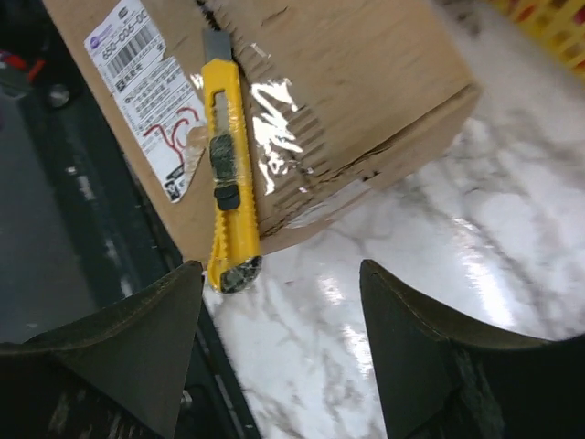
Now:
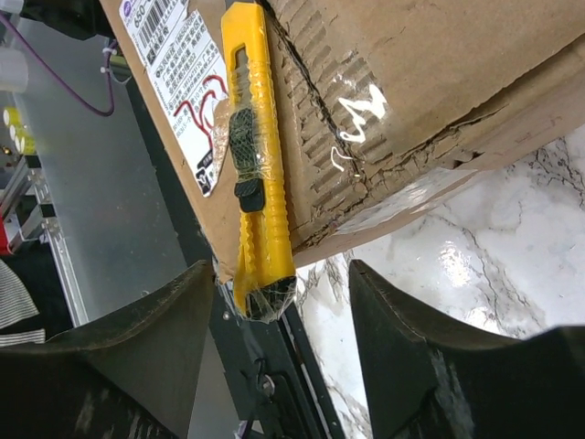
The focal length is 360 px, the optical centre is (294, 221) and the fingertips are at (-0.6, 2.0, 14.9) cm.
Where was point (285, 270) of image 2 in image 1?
[254, 251]
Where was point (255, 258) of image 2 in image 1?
[228, 246]
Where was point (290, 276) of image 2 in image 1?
[258, 256]
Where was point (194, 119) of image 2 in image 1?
[165, 139]
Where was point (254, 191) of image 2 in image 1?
[232, 194]
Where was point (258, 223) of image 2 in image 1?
[229, 220]
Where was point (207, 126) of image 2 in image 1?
[178, 146]
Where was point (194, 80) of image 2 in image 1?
[167, 109]
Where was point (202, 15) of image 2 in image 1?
[178, 61]
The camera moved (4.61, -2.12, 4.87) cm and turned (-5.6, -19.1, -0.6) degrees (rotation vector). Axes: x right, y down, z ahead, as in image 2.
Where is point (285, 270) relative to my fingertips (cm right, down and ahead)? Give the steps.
Same point in image 1: (254, 251)
Lens distortion: small
Corrected for the turn = (254, 251) rotated by (5.6, 19.1, 0.6) degrees = (375, 216)
Parallax in x = 375 - 285 = 90 px
Pixels from centre = 375 - 294 = 81 px
Depth = (focal length * move right - pixels from centre * move ahead) / parallax = (360 * 4.61 - 81 * 4.87) / 90 = (1659.6 - 394.47) / 90 = 1265.13 / 90 = 14.1 cm
Right of the camera = (x - centre x) * depth / focal length = (285 - 294) * 14.1 / 360 = -0.4 cm
Down from the camera = (y - centre y) * depth / focal length = (270 - 221) * 14.1 / 360 = 1.9 cm
From the fingertips = (right, down, depth) - fingertips = (-0.4, 1.9, 14.1) - (-0.6, 2.0, 14.9) = (0.2, -0.1, -0.8) cm
Between the fingers? yes
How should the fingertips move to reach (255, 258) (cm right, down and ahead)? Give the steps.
Same point in image 1: (228, 246)
Lens distortion: small
Corrected for the turn = (228, 246) rotated by (5.6, 19.1, 0.6) degrees = (349, 210)
Parallax in x = 349 - 255 = 94 px
Pixels from centre = 349 - 294 = 55 px
Depth = (focal length * move right - pixels from centre * move ahead) / parallax = (360 * 4.61 - 55 * 4.87) / 94 = (1659.6 - 267.85) / 94 = 1391.75 / 94 = 14.8 cm
Right of the camera = (x - centre x) * depth / focal length = (255 - 294) * 14.8 / 360 = -1.6 cm
Down from the camera = (y - centre y) * depth / focal length = (258 - 221) * 14.8 / 360 = 1.5 cm
From the fingertips = (right, down, depth) - fingertips = (-1.6, 1.5, 14.8) - (-0.6, 2.0, 14.9) = (-1.0, -0.5, -0.1) cm
Between the fingers? yes
